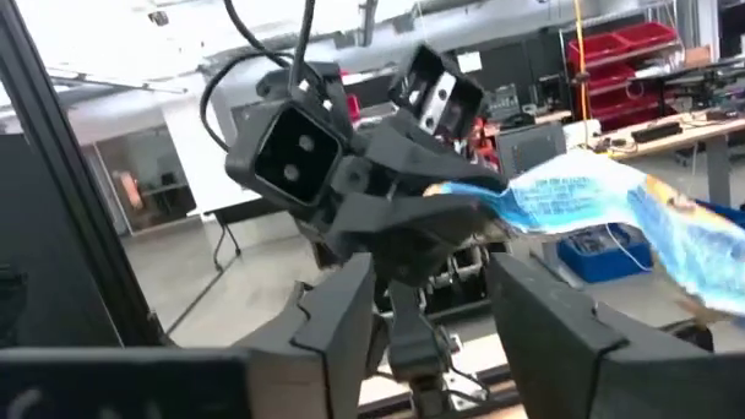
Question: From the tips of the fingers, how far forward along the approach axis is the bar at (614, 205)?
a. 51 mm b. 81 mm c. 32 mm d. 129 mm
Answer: c

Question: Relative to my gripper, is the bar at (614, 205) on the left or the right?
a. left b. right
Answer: b

